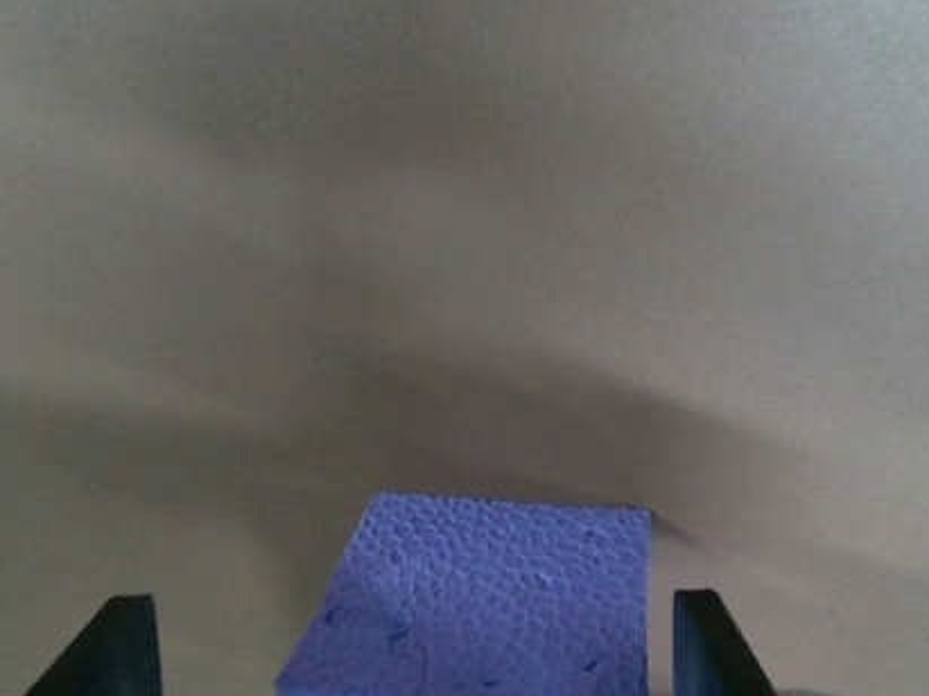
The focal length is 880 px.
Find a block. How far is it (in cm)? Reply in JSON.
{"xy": [462, 685], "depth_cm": 13.6}
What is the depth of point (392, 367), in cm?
17.8
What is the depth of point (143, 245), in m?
0.179
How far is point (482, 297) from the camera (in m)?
0.169
